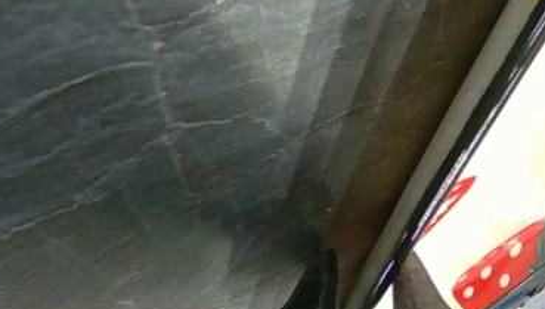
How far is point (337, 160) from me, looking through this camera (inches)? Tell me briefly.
About 4.5 in.
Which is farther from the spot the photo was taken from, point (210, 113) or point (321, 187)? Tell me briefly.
point (321, 187)
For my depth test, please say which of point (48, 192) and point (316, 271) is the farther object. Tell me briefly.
The more distant is point (316, 271).
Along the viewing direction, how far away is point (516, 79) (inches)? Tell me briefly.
About 4.5 in from the camera.
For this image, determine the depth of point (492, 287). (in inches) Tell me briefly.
Maybe 11.1 in.
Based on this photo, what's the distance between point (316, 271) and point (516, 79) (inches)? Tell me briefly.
Somewhere around 2.1 in.
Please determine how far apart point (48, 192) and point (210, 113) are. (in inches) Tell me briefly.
The distance is about 0.8 in.
